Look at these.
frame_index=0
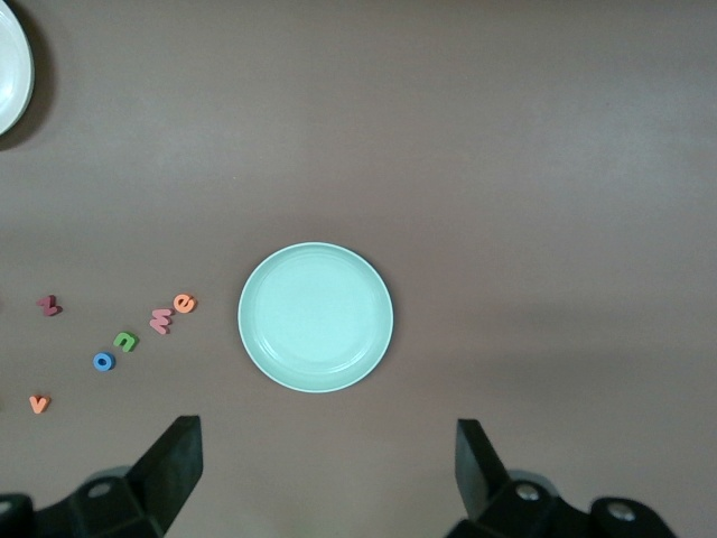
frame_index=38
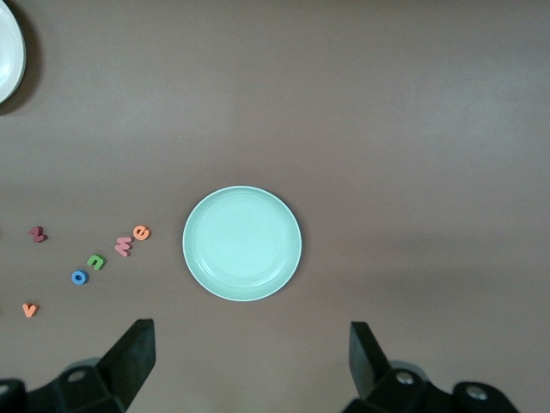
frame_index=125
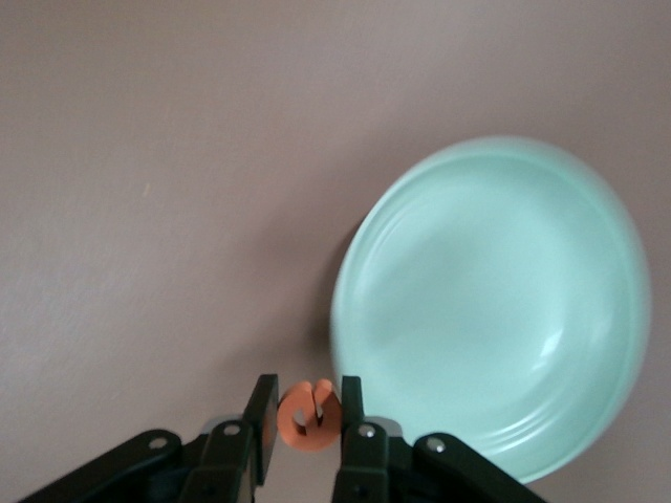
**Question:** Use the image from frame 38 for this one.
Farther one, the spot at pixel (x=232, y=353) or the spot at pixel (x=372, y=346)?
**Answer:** the spot at pixel (x=232, y=353)

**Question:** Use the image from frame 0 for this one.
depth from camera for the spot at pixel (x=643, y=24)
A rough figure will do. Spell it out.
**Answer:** five hundred twenty-four millimetres

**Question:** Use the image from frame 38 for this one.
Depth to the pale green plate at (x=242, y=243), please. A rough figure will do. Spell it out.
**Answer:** five hundred seventy-seven millimetres

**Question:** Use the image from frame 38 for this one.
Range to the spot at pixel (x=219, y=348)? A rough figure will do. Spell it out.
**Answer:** six hundred fourteen millimetres

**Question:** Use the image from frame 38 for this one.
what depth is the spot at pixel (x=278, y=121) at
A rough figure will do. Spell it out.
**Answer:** five hundred fifty-one millimetres

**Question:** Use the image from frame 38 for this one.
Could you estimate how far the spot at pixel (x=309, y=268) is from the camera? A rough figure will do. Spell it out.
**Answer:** five hundred eighty-nine millimetres

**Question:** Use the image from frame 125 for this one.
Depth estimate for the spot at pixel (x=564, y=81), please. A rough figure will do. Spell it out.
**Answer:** two hundred sixty-seven millimetres

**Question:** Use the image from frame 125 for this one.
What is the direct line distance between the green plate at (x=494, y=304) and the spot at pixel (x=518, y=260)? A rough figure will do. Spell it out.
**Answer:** thirty-two millimetres

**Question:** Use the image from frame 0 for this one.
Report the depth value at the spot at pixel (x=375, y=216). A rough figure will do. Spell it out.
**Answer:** five hundred sixty-two millimetres

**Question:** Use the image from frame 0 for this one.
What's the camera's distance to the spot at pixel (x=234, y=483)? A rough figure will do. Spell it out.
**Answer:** six hundred twenty-two millimetres

